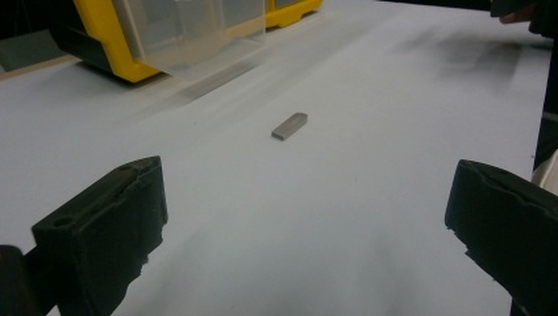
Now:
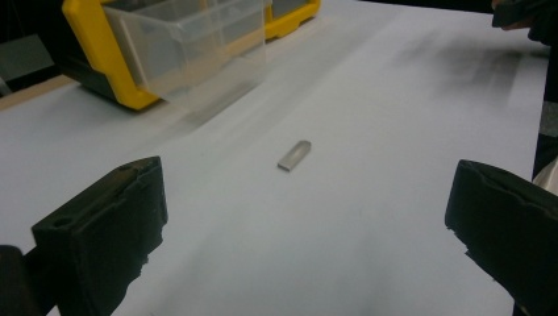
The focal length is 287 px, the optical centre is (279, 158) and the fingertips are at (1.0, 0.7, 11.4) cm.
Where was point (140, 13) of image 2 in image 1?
out of view
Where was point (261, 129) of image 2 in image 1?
[257, 103]
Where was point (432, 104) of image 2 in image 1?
[432, 87]
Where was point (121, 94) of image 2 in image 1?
[117, 64]
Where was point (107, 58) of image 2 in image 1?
[104, 24]
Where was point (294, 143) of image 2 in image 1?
[290, 115]
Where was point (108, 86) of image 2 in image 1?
[104, 55]
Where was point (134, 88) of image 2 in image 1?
[131, 60]
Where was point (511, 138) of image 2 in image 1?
[513, 120]
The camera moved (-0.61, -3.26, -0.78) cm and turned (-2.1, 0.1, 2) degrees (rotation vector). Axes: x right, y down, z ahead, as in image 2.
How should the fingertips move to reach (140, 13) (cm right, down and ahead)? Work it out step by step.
In image 1: out of view, so can't triangulate
Estimated depth ≈ 25.1 cm
Right of the camera ≈ -12.3 cm
Down from the camera ≈ -12.8 cm
Offset = (right, down, depth) − fingertips = (-12.3, -12.8, 25.1) − (1.0, 0.7, 11.4) = (-13.3, -13.5, 13.7) cm
If I closed now, would that point be between the fingertips? no
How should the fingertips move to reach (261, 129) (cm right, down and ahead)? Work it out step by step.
In image 1: (257, 103)
Lens distortion: small
Corrected for the turn = (257, 103) rotated by (2.1, -0.1, -2) degrees = (254, 93)
Disparity in y = 93 − 129 = -36 px
Pixels from centre = 93 − 158 = -65 px
Depth = (focal length × move down − pixels from centre × move ahead) ÷ disparity = (287 × (-3.26) − (-65) × (-0.78)) ÷ (-36) = (-935.62 − 50.7) ÷ (-36) = -986.32 ÷ (-36) = 27.4 cm
Right of the camera = (x − centre x) × depth ÷ focal length = (261 − 279) × 27.4 ÷ 287 = -1.7 cm
Down from the camera = (y − centre y) × depth ÷ focal length = (129 − 158) × 27.4 ÷ 287 = -2.8 cm
Offset = (right, down, depth) − fingertips = (-1.7, -2.8, 27.4) − (1.0, 0.7, 11.4) = (-2.7, -3.5, 16.0) cm
If I closed now, would that point be between the fingertips? no
